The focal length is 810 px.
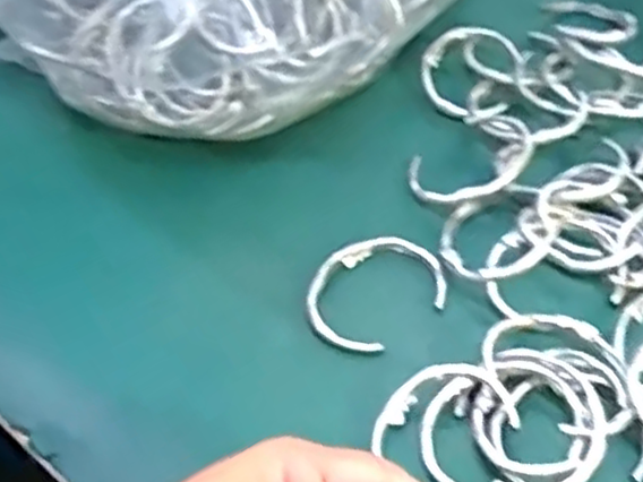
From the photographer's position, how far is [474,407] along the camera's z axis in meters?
0.333

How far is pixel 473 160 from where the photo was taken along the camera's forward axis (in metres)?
0.429

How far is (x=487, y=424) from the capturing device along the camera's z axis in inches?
12.88

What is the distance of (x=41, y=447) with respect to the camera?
337mm

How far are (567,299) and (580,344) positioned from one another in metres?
0.035

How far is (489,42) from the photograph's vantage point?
500 mm

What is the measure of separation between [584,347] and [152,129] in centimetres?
25.7

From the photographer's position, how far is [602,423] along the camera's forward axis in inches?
12.34

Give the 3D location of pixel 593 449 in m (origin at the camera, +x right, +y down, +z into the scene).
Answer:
(0.107, 0.082, 0.305)

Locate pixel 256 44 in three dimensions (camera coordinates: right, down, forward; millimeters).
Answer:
(-32, -100, 422)

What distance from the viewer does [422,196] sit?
1.363 ft

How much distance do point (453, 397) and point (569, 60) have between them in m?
0.241

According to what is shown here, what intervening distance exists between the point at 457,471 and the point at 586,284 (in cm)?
11.9

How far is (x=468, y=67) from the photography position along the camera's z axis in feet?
1.566

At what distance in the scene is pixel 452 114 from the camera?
0.454m

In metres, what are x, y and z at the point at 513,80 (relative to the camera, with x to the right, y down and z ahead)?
(0.110, -0.091, 0.460)
